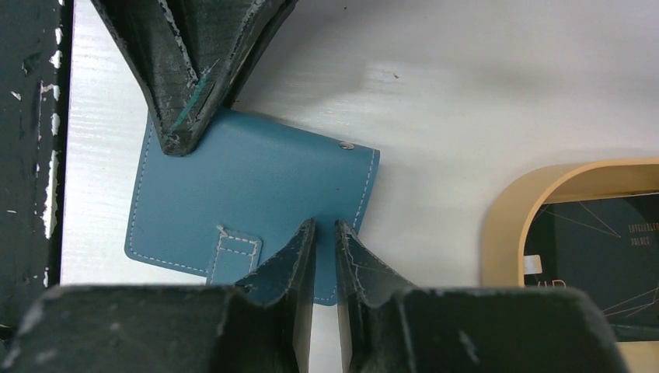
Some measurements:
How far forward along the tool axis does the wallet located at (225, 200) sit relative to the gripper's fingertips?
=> 9 millimetres
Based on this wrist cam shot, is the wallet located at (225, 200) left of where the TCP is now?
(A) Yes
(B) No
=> (A) Yes
